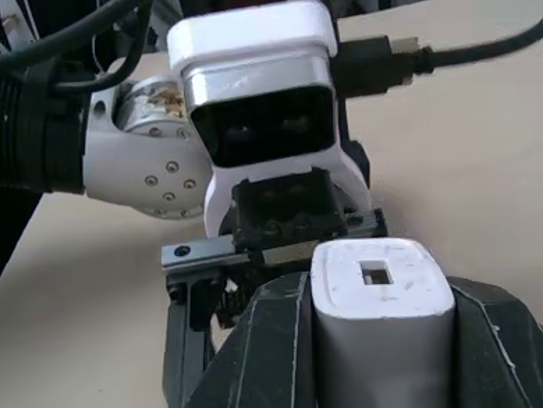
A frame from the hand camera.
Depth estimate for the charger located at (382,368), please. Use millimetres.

Approximately 79 mm.

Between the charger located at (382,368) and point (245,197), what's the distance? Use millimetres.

Approximately 115 mm.

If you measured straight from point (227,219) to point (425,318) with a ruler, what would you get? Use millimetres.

Approximately 127 mm.

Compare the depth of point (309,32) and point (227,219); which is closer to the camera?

Point (309,32).

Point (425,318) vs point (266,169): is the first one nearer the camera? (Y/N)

Y.

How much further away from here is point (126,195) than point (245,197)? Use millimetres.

Approximately 80 mm.

